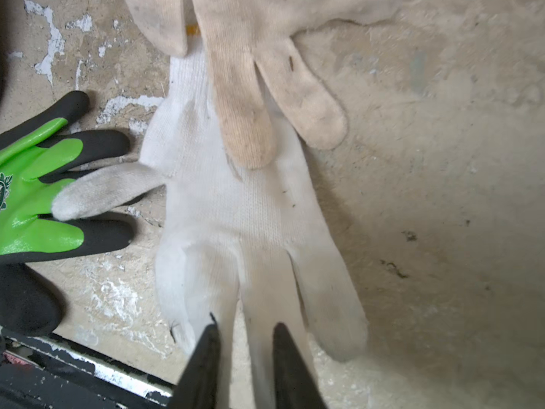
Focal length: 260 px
the white knit glove at (256, 3) lateral offset from the gripper axis: 0.6 cm to the right.
the white knit glove at (256, 3) depth along approach from the fingertips: 10.6 cm.
the white knit glove at (256, 3) up/down from approach axis (gripper frame): 11.1 cm up.
